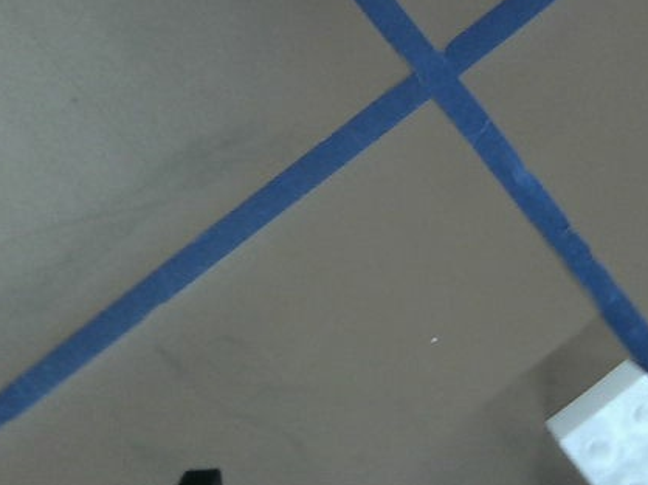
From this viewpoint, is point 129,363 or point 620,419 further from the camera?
point 129,363

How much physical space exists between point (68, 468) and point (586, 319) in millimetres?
170

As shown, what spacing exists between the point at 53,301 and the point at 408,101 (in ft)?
0.42

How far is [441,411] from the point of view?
8.88 inches

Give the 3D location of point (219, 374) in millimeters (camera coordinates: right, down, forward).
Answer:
(-33, 41, 230)

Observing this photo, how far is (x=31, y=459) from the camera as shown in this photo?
0.775 ft

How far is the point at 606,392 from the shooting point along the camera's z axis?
210 mm

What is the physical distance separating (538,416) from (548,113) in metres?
0.10

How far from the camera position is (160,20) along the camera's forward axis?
22.5 cm

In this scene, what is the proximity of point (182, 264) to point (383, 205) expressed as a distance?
0.215 feet

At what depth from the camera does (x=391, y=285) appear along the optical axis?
0.737ft

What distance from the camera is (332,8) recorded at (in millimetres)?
221

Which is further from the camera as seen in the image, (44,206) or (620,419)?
(44,206)

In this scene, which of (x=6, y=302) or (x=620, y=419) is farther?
(x=6, y=302)

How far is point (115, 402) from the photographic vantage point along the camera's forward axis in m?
0.23

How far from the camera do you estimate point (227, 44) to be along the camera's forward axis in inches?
8.83

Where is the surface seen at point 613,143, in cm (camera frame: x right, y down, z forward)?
(9.0, -3.1, 21.7)

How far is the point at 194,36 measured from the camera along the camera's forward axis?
0.23m

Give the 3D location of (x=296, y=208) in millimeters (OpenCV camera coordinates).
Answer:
(-8, -11, 226)
